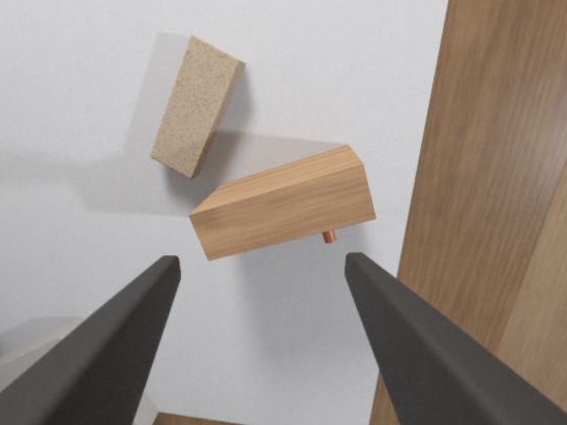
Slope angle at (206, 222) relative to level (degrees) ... 0°
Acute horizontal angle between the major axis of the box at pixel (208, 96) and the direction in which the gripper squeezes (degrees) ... 62°
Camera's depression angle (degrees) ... 70°
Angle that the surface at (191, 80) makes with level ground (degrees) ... 0°
